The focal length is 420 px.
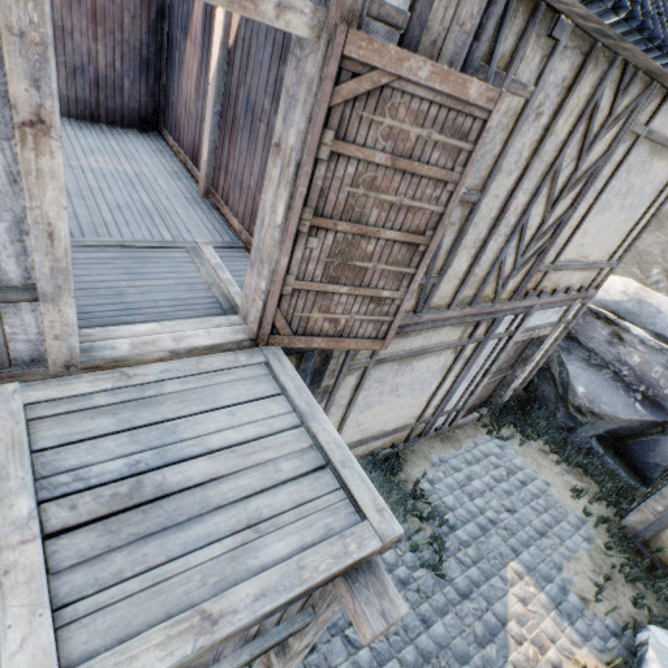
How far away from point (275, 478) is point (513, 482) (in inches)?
243

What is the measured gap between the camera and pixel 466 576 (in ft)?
18.5

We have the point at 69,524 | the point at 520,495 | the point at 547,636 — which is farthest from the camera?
the point at 520,495

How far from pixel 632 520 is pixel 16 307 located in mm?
8849

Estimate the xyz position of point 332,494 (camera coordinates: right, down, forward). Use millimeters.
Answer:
(-1, 996, 2571)

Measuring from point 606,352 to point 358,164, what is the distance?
8.10 meters

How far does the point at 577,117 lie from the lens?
12.6 feet

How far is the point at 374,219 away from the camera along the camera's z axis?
2956 mm

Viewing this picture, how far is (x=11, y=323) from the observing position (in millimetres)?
2436

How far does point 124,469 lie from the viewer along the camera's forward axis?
2336 millimetres

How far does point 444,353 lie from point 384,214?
3131 millimetres

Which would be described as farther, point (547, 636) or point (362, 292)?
point (547, 636)

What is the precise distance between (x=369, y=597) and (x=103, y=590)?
132 centimetres

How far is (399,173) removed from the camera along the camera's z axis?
9.13ft

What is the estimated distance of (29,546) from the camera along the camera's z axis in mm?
1904

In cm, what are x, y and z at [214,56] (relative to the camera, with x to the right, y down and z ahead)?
(-131, -307, 475)

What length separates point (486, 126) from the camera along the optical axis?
8.99 feet

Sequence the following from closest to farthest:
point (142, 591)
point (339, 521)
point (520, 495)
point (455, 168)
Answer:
point (142, 591)
point (339, 521)
point (455, 168)
point (520, 495)

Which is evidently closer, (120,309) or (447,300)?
(120,309)

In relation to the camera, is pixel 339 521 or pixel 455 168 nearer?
pixel 339 521

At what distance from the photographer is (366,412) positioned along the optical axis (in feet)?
18.2

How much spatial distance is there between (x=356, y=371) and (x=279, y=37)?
3309mm

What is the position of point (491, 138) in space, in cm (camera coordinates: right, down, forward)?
(132, -162, 344)
